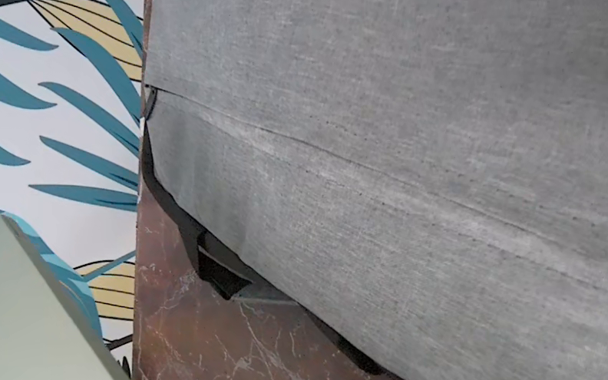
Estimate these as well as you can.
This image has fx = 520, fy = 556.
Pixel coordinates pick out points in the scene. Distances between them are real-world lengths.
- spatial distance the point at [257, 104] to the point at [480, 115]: 125 mm
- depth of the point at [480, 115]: 183 mm
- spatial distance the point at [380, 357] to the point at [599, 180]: 93 mm
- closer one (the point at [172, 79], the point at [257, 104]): the point at [257, 104]
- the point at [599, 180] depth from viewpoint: 152 mm
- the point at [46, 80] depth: 546 mm
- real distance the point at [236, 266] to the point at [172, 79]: 145 mm
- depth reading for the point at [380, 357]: 193 mm
